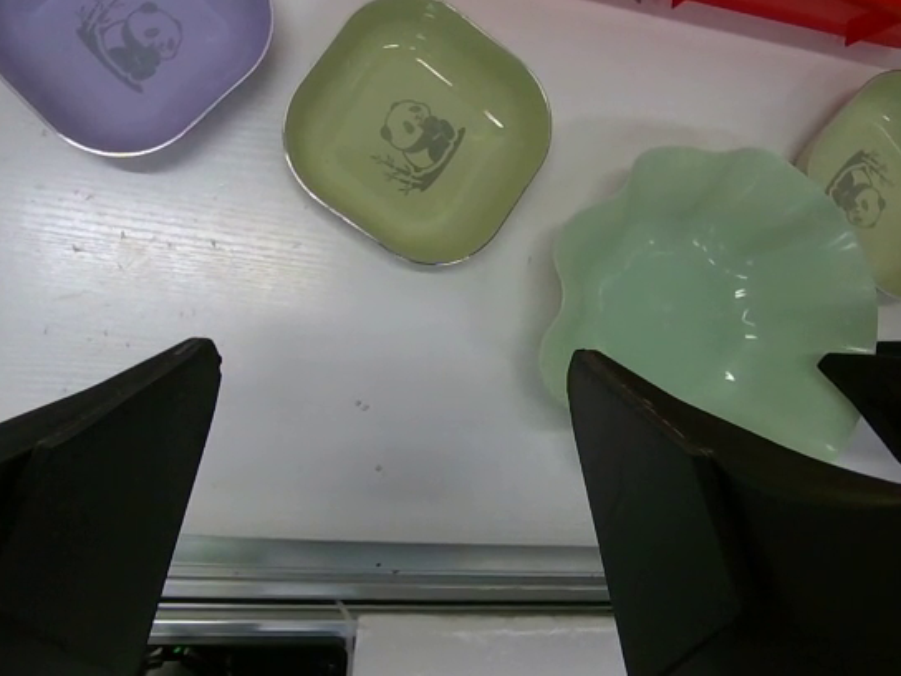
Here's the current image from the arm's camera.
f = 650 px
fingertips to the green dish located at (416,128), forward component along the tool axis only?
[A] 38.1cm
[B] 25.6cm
[B] 25.6cm
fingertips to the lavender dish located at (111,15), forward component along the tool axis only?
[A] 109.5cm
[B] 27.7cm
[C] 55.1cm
[B] 27.7cm
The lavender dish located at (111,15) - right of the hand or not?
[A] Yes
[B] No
[B] No
